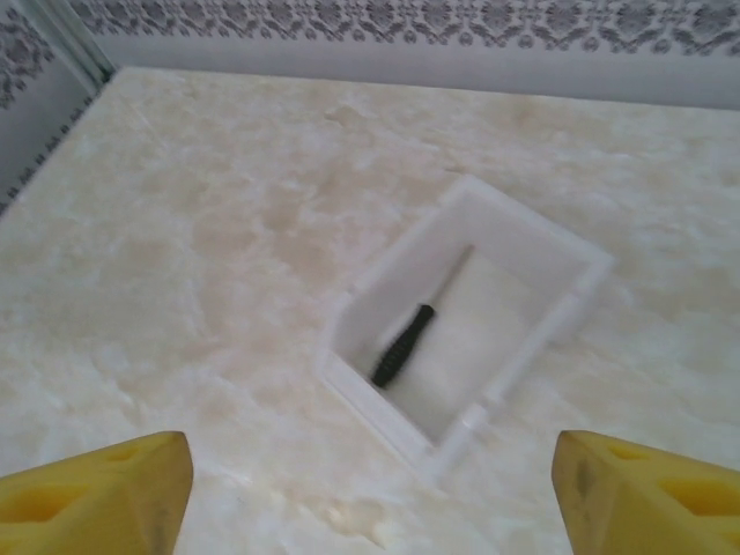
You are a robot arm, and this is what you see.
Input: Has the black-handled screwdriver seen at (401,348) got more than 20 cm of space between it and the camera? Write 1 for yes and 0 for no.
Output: 1
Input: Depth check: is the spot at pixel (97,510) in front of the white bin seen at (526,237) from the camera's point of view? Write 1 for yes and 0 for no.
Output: 1
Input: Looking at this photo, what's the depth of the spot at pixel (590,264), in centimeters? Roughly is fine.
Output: 28
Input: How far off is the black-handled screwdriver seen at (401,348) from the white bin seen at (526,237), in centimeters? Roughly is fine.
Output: 12
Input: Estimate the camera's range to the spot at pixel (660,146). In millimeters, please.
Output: 410
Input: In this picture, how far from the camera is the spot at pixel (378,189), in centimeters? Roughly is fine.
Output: 45
